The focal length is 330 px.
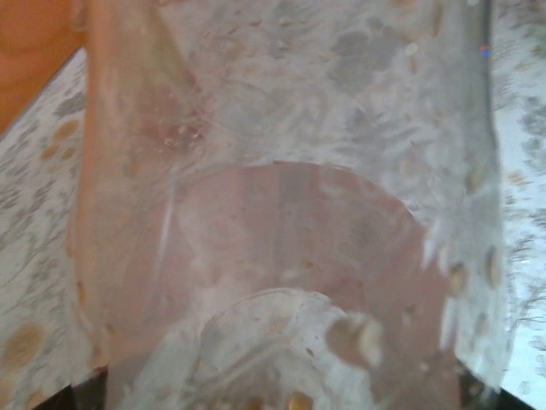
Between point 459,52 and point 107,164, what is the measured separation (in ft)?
1.193

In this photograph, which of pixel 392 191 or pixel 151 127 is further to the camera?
pixel 151 127

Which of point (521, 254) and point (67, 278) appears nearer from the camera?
point (521, 254)

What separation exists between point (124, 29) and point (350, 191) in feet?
1.019

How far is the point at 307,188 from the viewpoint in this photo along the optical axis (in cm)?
26.6

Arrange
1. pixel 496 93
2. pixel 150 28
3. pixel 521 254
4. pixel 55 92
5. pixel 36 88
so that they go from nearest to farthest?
pixel 521 254, pixel 496 93, pixel 150 28, pixel 55 92, pixel 36 88

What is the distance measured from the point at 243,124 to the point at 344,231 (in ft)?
0.507

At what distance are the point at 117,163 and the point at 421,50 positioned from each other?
324 millimetres

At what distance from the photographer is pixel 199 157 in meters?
0.305

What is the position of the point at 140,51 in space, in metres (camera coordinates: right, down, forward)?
(-0.146, -0.167, 0.363)

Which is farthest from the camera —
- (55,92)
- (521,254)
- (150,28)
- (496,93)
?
(55,92)

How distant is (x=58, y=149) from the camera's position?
43.0 centimetres

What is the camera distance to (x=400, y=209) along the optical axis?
245 millimetres

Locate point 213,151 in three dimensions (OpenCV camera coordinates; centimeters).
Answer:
(-5.5, -4.9, 30.8)

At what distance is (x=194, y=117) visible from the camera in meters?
0.333

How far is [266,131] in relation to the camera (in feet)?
1.056

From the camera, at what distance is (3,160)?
17.76 inches

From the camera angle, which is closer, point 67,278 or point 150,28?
point 67,278

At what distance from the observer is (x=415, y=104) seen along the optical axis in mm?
307

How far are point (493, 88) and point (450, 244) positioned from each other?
171 millimetres

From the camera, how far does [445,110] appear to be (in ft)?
0.968

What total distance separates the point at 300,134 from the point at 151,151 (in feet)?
0.466

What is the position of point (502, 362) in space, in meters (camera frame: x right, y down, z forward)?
(0.129, 0.089, 0.185)
